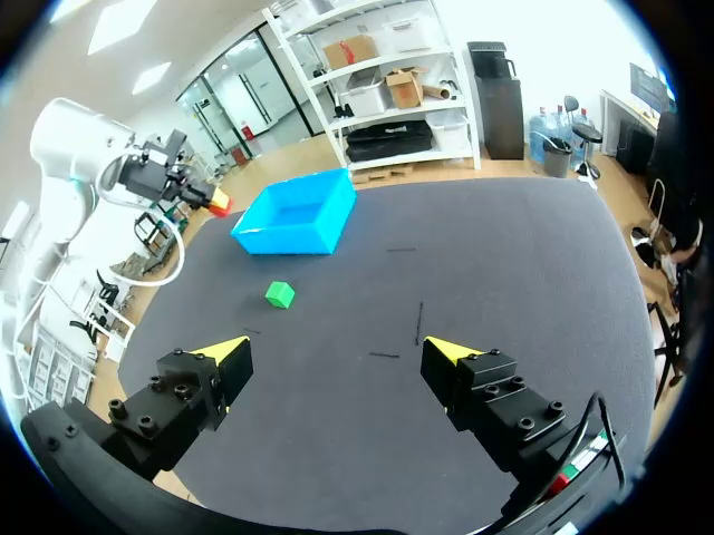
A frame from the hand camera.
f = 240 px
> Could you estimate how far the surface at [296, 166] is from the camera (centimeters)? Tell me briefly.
The distance between the lens and the surface at [296, 166] is 279.2 cm.
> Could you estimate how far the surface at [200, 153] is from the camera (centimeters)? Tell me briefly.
The distance between the lens and the surface at [200, 153] is 389.6 cm.
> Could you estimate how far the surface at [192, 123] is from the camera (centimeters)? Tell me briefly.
The distance between the lens and the surface at [192, 123] is 363.1 cm.
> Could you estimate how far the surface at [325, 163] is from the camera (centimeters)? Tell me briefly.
The distance between the lens and the surface at [325, 163] is 250.0 cm.
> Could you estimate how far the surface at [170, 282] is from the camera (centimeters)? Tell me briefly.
The distance between the lens and the surface at [170, 282] is 60.2 cm.
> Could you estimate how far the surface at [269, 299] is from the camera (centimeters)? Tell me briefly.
The distance between the lens and the surface at [269, 299] is 35.9 cm.
